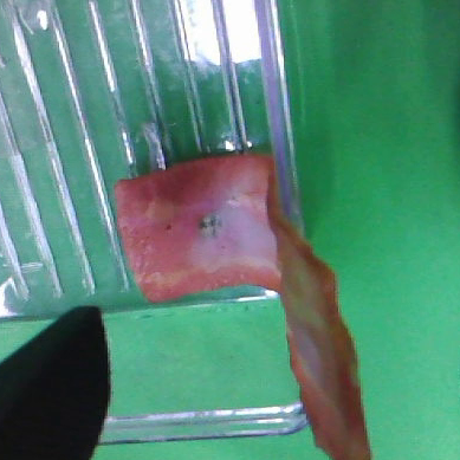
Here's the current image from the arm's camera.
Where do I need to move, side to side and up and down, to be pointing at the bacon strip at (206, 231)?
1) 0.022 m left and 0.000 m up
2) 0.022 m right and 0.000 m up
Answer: 1
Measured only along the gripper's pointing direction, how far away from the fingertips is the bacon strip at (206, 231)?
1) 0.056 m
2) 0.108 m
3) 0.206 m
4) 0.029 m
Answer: 1
